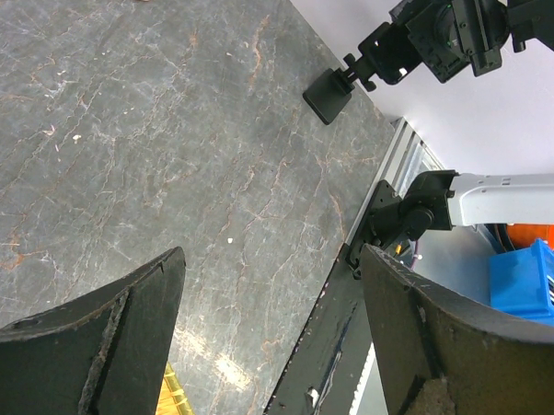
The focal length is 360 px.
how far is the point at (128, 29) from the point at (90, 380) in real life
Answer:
approx. 480 millimetres
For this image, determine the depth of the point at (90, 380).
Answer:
approx. 76 millimetres
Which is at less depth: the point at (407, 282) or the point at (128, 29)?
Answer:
the point at (407, 282)
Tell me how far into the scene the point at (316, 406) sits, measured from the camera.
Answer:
approx. 444 millimetres
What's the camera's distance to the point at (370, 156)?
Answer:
approx. 678 millimetres
